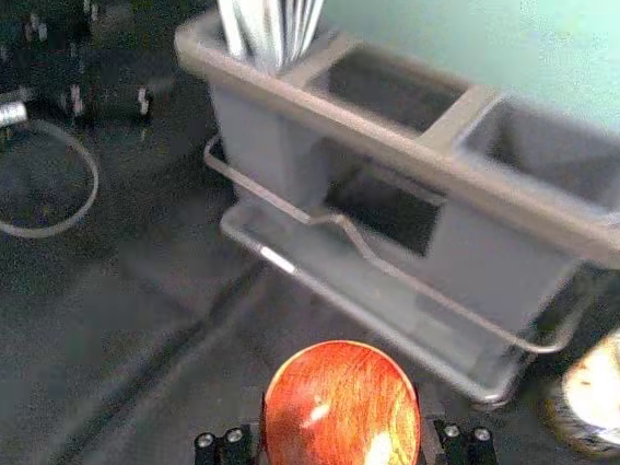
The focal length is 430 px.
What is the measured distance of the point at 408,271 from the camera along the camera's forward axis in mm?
315

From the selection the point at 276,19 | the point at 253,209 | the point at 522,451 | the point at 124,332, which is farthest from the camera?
the point at 253,209

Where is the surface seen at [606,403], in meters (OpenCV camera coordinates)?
(0.142, 0.082, 0.203)

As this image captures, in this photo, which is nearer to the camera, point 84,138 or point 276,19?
point 276,19

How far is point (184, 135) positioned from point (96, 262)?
0.157 m

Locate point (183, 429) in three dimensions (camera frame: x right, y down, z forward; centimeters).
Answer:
(-7.9, 12.2, 26.2)

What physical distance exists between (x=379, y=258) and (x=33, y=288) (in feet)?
0.873

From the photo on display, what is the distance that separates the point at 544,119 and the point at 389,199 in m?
0.194

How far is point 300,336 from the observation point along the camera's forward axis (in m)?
0.299

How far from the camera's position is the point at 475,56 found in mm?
555

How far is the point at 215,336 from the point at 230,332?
1.0 cm

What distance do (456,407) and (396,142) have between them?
18.1 centimetres

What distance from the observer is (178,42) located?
0.757 ft

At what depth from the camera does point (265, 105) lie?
0.725ft

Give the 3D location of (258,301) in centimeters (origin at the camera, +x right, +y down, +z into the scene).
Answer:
(-3.8, 5.1, 31.5)

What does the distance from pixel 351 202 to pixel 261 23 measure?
183 mm

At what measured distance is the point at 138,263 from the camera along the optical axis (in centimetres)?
33.8

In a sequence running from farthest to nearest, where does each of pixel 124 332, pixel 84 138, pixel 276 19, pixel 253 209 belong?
pixel 84 138 > pixel 253 209 > pixel 124 332 > pixel 276 19

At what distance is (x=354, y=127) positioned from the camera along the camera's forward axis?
7.25 inches

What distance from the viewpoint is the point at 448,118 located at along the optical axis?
0.596 ft

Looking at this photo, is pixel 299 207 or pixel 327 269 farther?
pixel 327 269

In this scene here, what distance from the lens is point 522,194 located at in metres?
0.154

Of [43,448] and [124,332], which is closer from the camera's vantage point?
[43,448]
